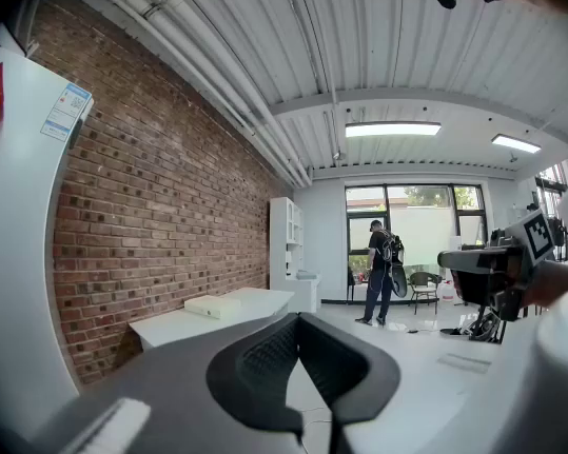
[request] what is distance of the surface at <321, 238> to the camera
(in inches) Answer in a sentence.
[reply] The range from the camera to the surface at <321, 238> is 129.1 in.
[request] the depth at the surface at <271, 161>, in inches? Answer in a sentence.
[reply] In camera coordinates, the surface at <271, 161> has a depth of 98.4 in.
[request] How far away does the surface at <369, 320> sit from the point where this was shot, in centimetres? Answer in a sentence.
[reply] Seen from the camera, the surface at <369, 320> lies at a depth of 187.8 cm.
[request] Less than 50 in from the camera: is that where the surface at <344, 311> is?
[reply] No
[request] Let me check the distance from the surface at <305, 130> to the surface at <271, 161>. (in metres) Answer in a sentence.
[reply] The direct distance between the surface at <305, 130> and the surface at <271, 161> works out to 0.722 m.
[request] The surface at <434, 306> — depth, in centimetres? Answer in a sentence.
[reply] The depth of the surface at <434, 306> is 204.4 cm.
